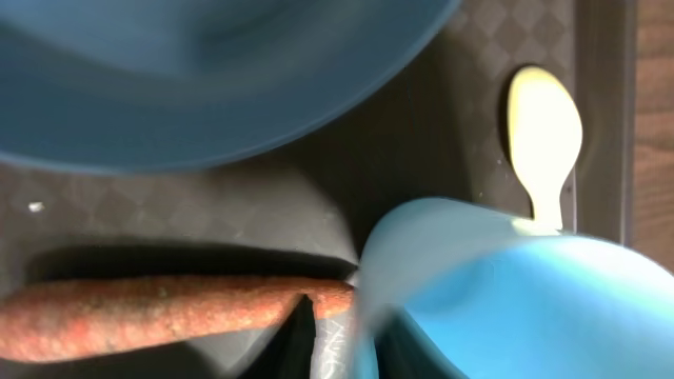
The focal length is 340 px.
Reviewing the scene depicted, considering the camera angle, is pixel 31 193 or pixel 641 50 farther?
pixel 641 50

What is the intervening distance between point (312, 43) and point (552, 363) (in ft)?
0.425

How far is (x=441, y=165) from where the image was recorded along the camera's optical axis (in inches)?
5.88

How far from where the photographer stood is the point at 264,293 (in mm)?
131

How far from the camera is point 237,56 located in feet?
0.414

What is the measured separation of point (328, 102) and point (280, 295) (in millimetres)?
78

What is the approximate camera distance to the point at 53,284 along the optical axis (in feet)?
0.389

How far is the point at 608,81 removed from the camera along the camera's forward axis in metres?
0.153

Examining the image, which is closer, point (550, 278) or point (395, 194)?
point (550, 278)

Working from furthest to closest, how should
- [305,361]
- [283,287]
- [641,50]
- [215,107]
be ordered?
[641,50] > [283,287] > [215,107] > [305,361]

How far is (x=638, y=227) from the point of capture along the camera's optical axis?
17.3cm

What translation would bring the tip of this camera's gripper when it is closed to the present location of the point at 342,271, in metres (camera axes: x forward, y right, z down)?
(0.056, 0.002, 0.002)

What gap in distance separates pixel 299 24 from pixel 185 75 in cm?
4.5

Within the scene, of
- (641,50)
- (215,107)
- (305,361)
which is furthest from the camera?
(641,50)

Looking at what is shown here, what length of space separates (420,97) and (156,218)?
11.8 cm

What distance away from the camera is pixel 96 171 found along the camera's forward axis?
0.273 ft

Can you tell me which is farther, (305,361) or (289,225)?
(289,225)

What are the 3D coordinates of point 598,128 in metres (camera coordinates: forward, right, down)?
(0.156, 0.120, -0.028)

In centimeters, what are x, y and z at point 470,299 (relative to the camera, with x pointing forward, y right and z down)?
(13.3, 5.1, 4.3)

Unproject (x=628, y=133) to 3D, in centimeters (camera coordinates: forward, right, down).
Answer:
(16.2, 13.9, -2.7)

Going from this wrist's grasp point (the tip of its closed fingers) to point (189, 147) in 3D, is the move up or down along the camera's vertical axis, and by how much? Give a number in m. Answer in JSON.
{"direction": "up", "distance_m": 0.045}

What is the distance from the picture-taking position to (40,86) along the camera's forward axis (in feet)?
0.329

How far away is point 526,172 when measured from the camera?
0.491ft

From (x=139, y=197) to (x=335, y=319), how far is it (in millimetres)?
96

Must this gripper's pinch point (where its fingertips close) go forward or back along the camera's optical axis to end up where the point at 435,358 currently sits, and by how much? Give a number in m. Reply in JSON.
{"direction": "back", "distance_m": 0.035}

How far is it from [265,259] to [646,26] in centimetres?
20.0

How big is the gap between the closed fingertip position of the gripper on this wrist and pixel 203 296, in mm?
56
